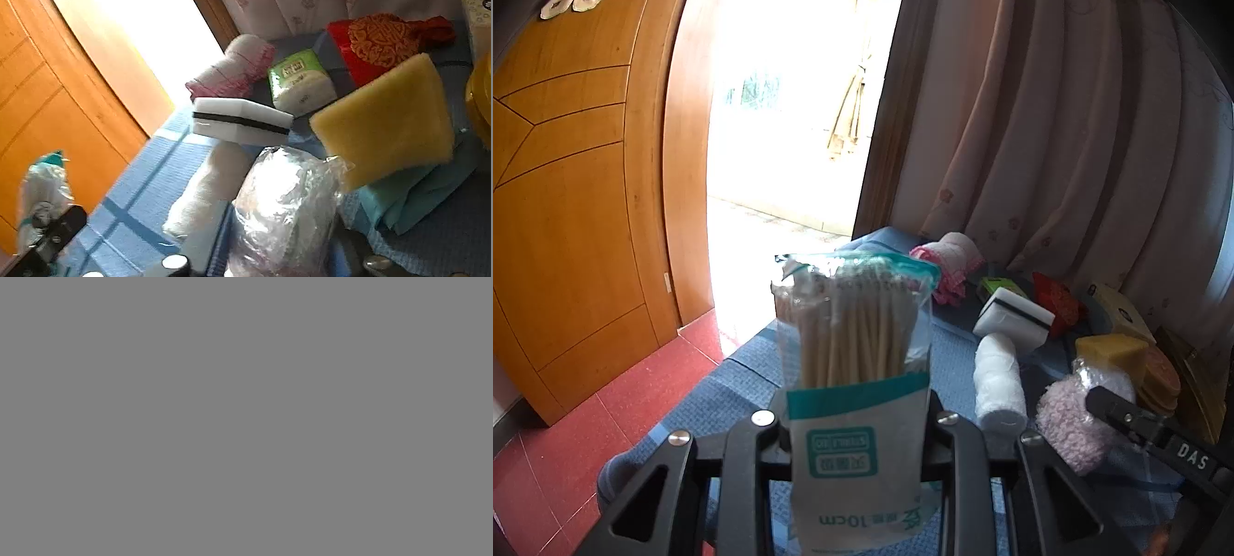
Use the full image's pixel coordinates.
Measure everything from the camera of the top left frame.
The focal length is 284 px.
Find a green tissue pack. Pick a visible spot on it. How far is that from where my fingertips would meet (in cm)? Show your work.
Where the fingertips would meet: pixel (276, 213), depth ~ 12.9 cm
Green tissue pack: pixel (301, 80), depth ~ 22.5 cm
Forward = object depth - fingertip depth = 22.5 - 12.9 = 9.6 cm
Right of the fingertips ~ 2.1 cm
Down from the fingertips ~ -8.0 cm
Straight-line distance = sqrt(forward**2 + right**2 + down**2) = sqrt(9.6**2 + 2.1**2 + (-8.0)**2) = 12.7 cm
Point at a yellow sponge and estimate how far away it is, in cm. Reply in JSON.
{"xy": [391, 117], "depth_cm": 10.5}
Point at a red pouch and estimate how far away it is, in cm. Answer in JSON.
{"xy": [381, 44], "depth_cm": 20.7}
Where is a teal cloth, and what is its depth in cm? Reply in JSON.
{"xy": [414, 196], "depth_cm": 13.1}
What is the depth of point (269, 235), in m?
0.10
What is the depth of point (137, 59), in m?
1.10
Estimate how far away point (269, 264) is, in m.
0.10
